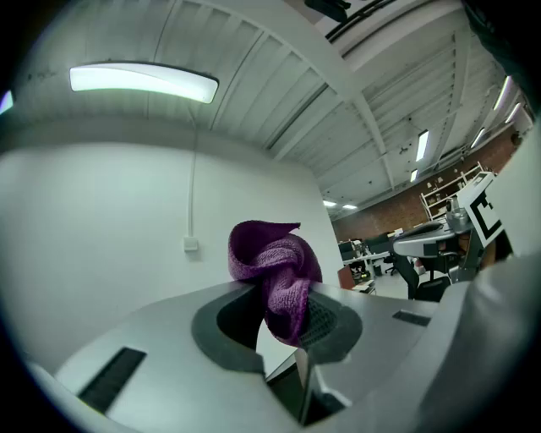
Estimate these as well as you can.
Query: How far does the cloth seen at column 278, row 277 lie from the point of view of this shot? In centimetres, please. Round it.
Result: Close to 9 cm.
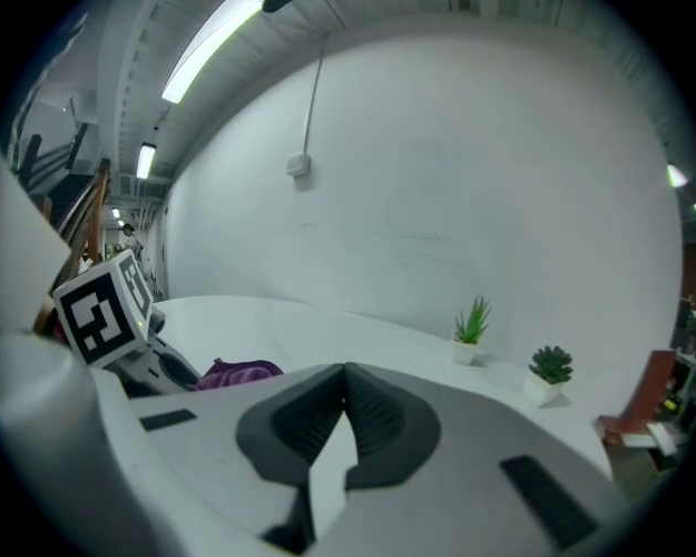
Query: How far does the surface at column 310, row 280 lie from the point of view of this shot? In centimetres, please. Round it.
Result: Close to 65 cm.
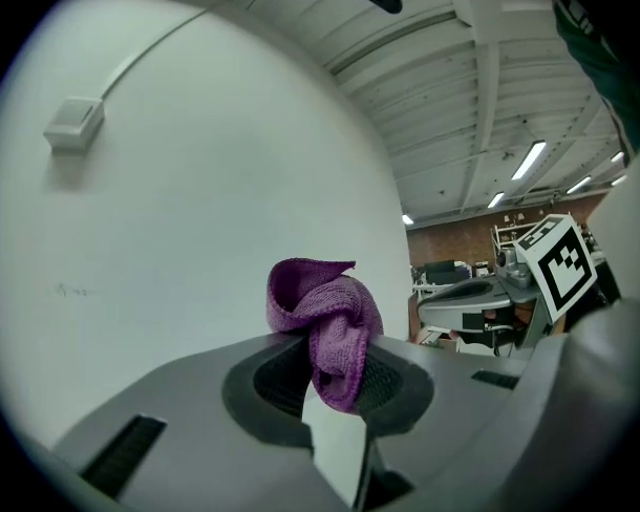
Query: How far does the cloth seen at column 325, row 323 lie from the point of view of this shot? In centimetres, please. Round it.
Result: Close to 9 cm.
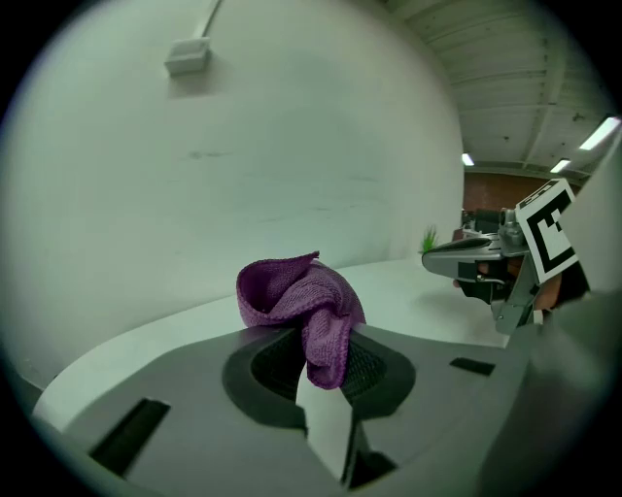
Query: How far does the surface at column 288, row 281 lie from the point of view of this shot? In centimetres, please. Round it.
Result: Close to 10 cm.
